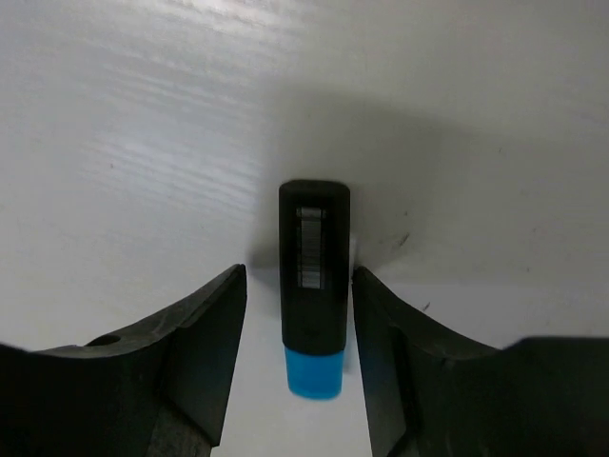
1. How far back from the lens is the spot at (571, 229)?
approx. 5.0 in
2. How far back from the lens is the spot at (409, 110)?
approx. 4.4 in
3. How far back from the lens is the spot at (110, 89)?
approx. 4.7 in
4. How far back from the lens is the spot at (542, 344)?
approx. 1.3 in
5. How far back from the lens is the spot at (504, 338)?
approx. 6.1 in
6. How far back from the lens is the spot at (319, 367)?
approx. 6.3 in
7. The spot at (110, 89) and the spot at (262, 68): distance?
approx. 2.0 in
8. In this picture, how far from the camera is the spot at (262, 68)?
approx. 4.3 in
